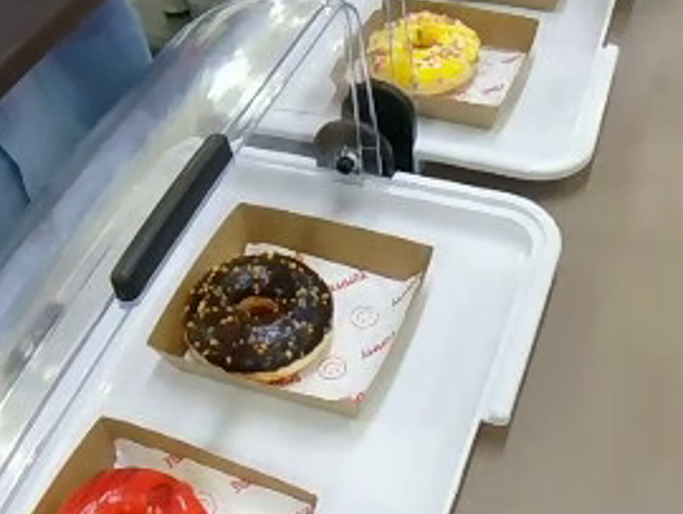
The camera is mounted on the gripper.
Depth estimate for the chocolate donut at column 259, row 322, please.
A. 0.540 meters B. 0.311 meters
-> A
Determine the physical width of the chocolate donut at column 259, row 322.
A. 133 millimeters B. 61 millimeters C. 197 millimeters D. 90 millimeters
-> D
